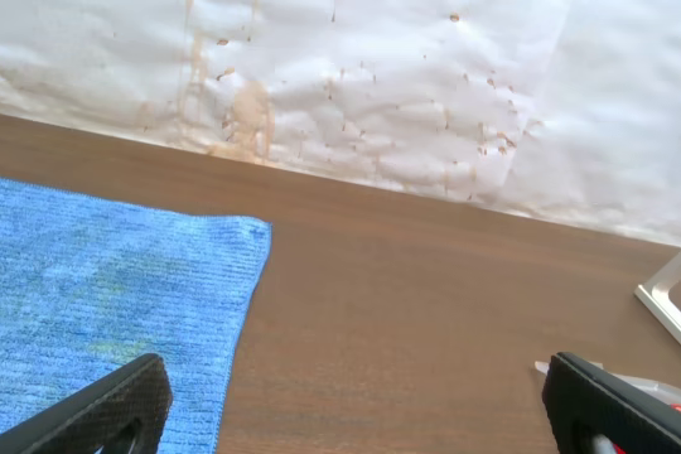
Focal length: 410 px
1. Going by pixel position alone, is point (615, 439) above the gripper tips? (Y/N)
N.
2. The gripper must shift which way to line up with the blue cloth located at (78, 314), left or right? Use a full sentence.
Measured against the claw, the blue cloth located at (78, 314) lies left.
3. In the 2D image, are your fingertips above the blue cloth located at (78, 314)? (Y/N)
N.
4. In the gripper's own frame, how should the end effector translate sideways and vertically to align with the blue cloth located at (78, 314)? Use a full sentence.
The alignment correction needed for the blue cloth located at (78, 314) in gripper coordinates is 21.1cm to the left and 11.8cm down.
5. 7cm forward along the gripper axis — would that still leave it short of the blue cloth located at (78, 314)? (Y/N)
Y.
